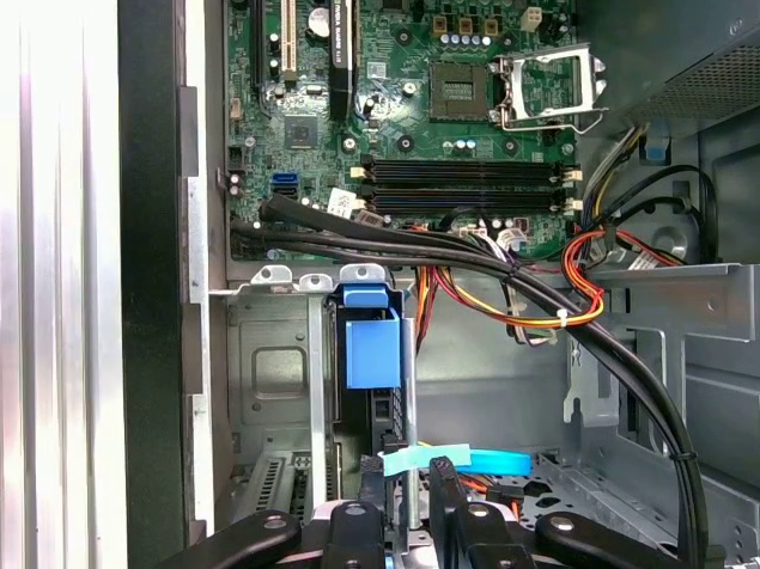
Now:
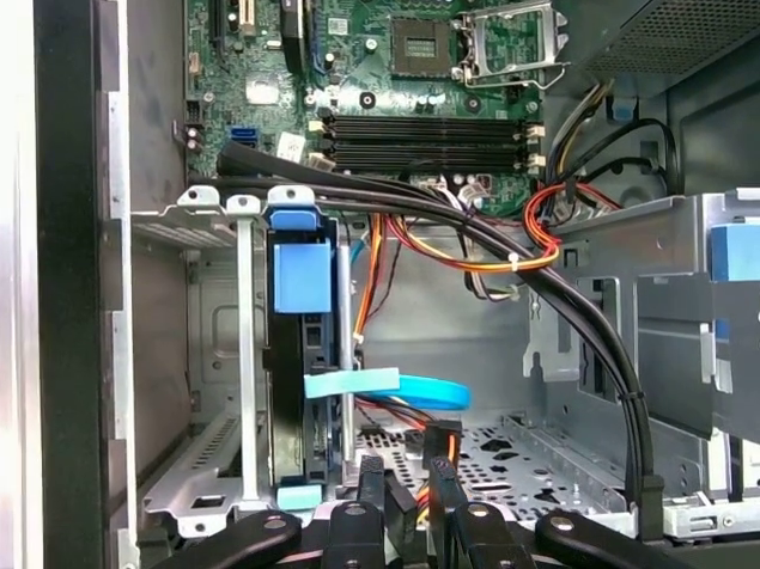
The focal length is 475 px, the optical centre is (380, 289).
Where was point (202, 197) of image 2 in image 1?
[276, 276]
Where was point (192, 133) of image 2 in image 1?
[234, 179]
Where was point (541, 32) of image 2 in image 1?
[577, 76]
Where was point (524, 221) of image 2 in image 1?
[564, 267]
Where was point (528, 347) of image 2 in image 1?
[569, 392]
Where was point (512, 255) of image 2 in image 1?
[561, 311]
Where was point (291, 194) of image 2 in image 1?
[362, 272]
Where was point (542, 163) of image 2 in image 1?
[579, 207]
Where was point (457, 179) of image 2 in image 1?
[496, 223]
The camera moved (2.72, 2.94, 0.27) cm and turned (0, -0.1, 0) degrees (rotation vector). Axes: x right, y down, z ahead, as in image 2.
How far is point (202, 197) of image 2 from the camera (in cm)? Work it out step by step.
Same point in image 1: (276, 276)
Lens distortion: small
With the camera's turn undone = (276, 276) rotated by (0, 0.1, 0) degrees = (277, 276)
Shift in y = 276 - 197 = 79 px
Pixels from centre = 276 - 289 = -13 px
Depth = (focal length · move down - pixels from centre · move ahead) / shift = (475 · 2.94 - (-13) · 0.27) / 79 = (1396.5 - (-3.51)) / 79 = 1400.01 / 79 = 17.7 cm
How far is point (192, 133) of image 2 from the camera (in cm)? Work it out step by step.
Same point in image 1: (234, 179)
Lens distortion: small
With the camera's turn undone = (234, 179) rotated by (0, 0.1, 0) degrees = (235, 179)
Shift in y = 179 - 133 = 46 px
Pixels from centre = 179 - 289 = -110 px
Depth = (focal length · move down - pixels from centre · move ahead) / shift = (475 · 2.94 - (-110) · 0.27) / 46 = (1396.5 - (-29.7)) / 46 = 1426.2 / 46 = 31.0 cm
